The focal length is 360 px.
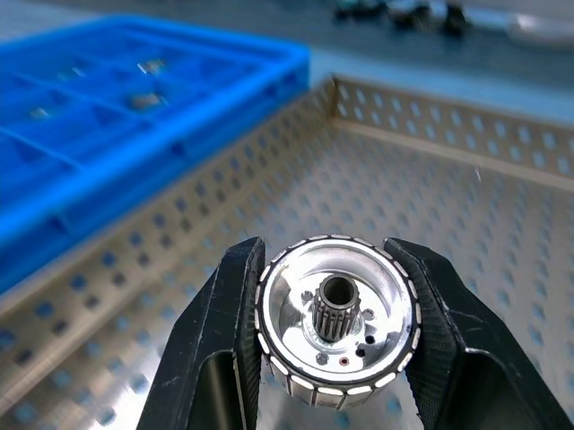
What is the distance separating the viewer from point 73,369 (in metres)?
0.148

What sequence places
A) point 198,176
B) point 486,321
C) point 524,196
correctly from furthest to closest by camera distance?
1. point 524,196
2. point 198,176
3. point 486,321

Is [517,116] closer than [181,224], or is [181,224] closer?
[181,224]

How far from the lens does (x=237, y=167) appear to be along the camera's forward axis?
0.221m

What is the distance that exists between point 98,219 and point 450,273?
147 millimetres

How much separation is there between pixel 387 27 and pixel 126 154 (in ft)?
1.733

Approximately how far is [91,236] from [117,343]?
0.162ft

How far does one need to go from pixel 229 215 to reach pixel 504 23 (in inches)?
22.21

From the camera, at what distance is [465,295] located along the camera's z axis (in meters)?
0.069

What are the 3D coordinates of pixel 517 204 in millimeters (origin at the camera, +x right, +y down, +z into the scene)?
(152, -8, 229)

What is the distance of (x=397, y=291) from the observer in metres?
0.077

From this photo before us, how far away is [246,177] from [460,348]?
19.1 cm

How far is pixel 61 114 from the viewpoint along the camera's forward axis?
9.52 inches

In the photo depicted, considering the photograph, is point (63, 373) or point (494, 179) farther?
point (494, 179)

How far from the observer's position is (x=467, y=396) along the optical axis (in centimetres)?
6.2

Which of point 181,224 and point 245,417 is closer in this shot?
point 245,417

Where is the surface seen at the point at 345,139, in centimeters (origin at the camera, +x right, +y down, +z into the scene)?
(5.2, -6.4, 29.3)

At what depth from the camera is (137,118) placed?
23.8cm

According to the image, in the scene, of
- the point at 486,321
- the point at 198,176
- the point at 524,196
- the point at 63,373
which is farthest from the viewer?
the point at 524,196

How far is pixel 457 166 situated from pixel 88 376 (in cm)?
26.3

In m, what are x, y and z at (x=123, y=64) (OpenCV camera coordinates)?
(-0.153, -0.147, 0.337)

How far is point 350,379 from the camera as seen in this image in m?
0.067

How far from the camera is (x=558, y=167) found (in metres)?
0.243
